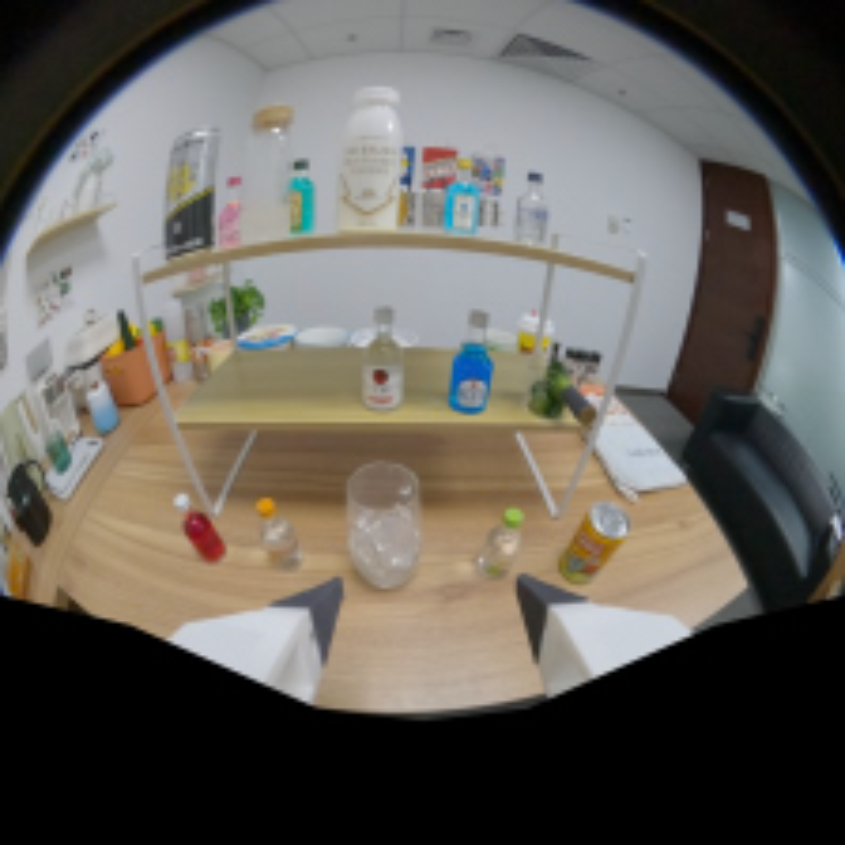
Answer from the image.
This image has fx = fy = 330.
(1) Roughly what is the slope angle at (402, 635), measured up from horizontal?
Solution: 0°
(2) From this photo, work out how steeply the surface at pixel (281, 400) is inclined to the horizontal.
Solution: 1°
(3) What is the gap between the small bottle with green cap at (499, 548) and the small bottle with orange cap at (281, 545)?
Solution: 19.5 centimeters
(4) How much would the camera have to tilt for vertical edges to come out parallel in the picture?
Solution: 34°
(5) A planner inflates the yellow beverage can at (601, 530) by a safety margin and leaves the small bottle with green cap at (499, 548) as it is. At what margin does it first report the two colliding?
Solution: 6.0 centimeters
